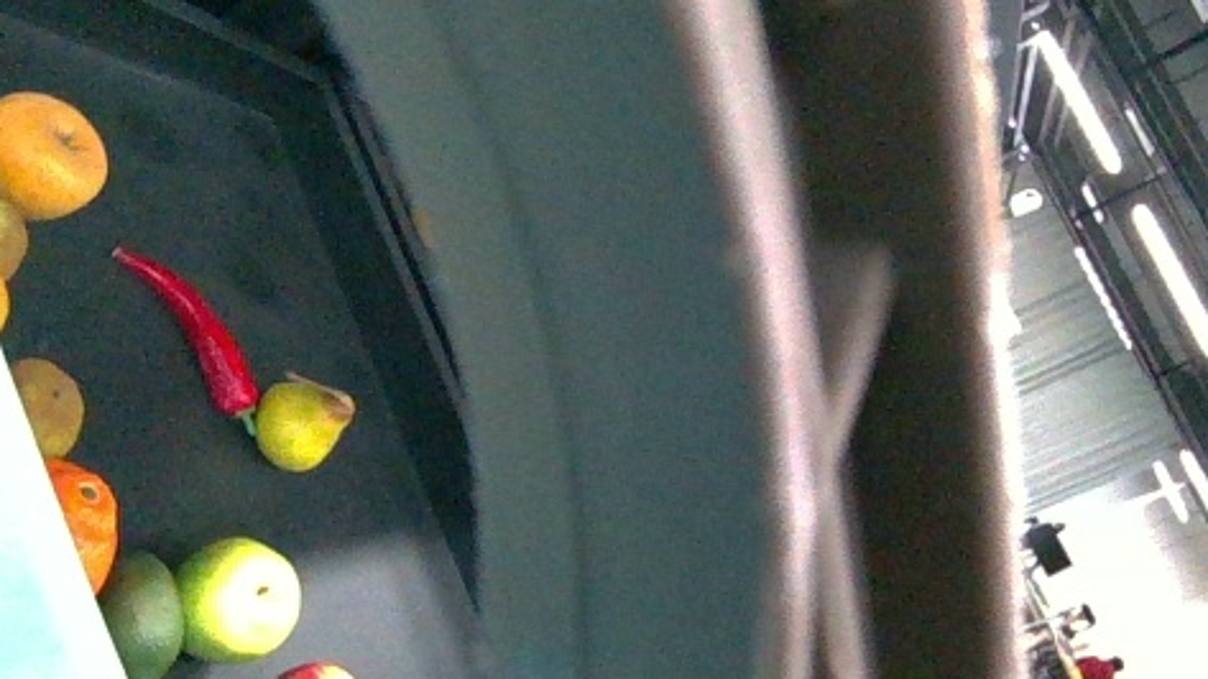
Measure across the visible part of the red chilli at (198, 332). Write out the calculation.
Physical span ≈ 13.8 cm
Endpoints: (147, 258), (254, 414)
Span in pixels = √((254 − 147)² + (414 − 258)²) = 189 px
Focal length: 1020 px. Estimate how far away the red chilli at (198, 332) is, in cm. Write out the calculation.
Distance = focal length × physical span / span in pixels = 1020 × 13.8 / 189 = 74.5 cm
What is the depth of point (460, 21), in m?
0.07
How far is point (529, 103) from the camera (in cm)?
6.6
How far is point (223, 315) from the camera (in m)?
0.82
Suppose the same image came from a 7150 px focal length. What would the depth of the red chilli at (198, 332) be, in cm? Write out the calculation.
Distance = focal length × physical span / span in pixels = 7150 × 13.8 / 189 = 522.1 cm
